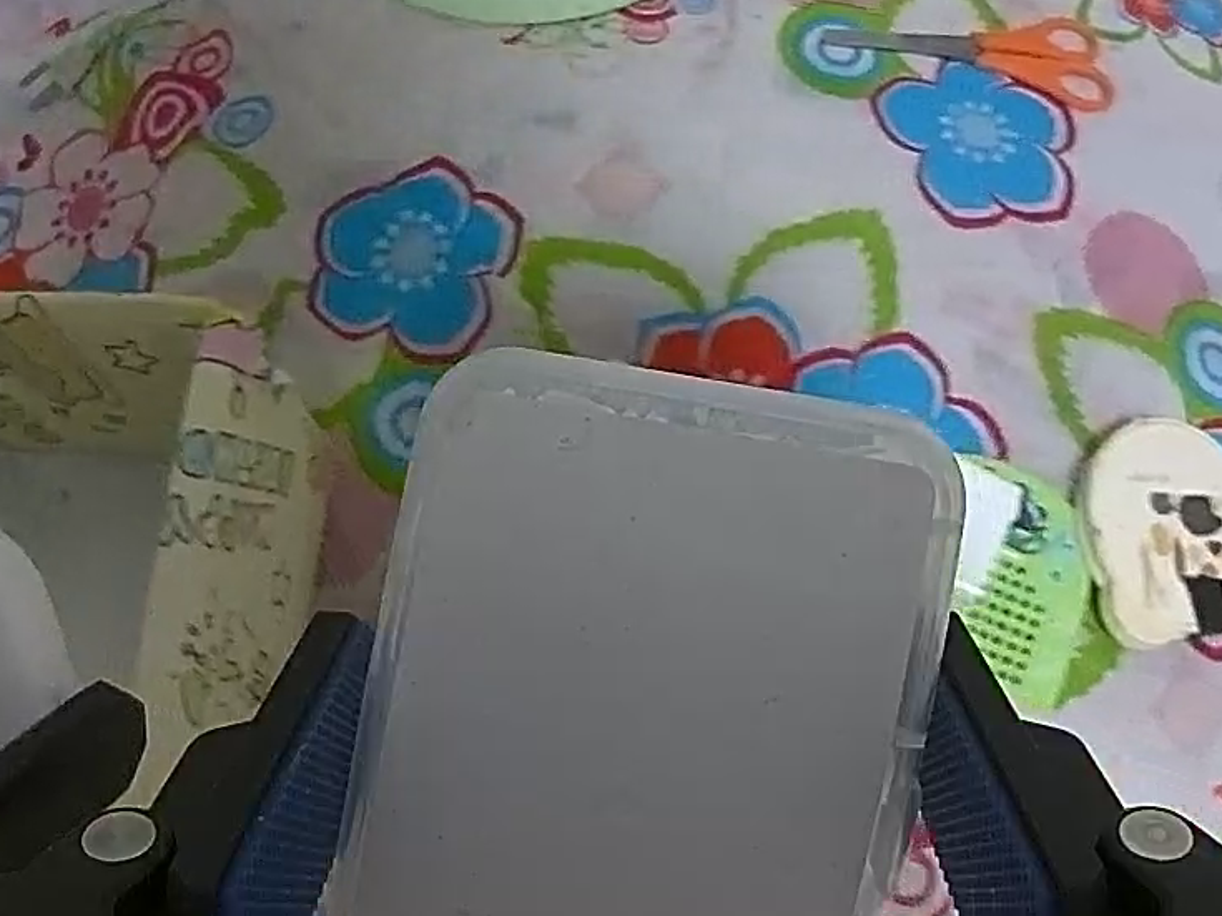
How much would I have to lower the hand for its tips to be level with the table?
The tips are 166 millimetres up.
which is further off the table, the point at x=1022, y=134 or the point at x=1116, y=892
The point at x=1116, y=892 is higher.
